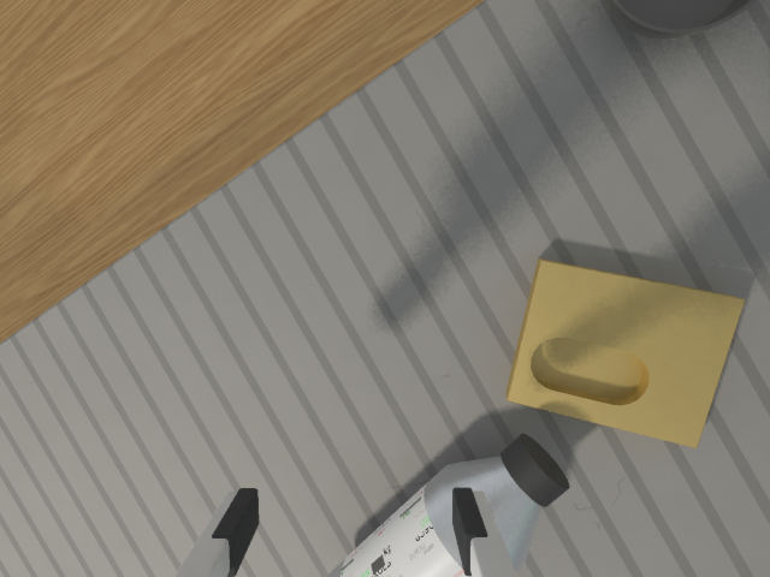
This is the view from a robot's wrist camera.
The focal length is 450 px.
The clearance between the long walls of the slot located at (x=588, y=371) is 2.7 cm.
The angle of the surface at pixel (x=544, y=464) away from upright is 1°.
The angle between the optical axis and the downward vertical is 14°.
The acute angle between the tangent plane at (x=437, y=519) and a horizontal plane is 46°.
